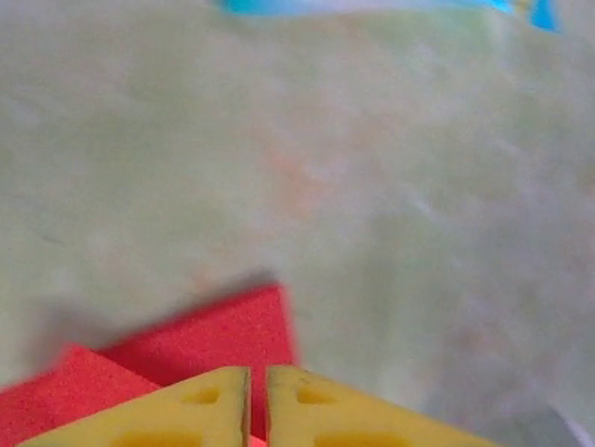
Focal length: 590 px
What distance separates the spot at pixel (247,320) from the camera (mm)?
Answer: The depth is 189 millimeters.
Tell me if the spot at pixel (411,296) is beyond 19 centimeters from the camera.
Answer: yes
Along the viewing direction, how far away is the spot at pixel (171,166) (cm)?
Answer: The spot at pixel (171,166) sits about 17.5 centimeters away.
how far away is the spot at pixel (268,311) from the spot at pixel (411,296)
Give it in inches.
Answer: About 3.0 inches apart.
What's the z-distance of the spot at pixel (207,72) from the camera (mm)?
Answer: Roughly 181 millimeters.
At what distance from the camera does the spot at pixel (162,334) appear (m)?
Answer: Roughly 0.173 meters.
